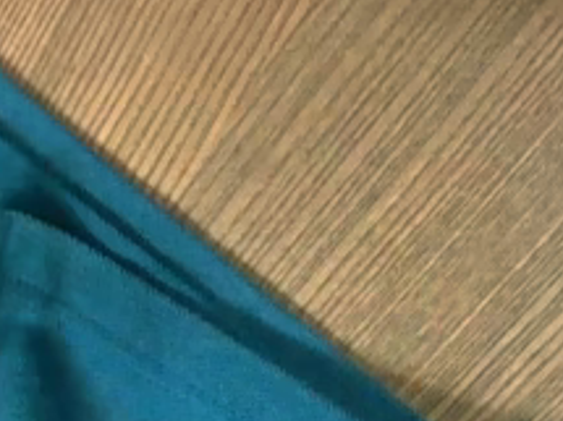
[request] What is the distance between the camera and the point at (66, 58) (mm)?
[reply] 228 millimeters
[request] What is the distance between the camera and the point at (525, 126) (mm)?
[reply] 212 millimeters
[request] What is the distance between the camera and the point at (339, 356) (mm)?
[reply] 220 millimeters
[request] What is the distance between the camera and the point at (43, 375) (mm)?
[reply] 230 millimeters
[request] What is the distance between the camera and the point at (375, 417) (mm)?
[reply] 218 millimeters
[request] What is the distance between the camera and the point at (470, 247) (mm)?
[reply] 215 millimeters
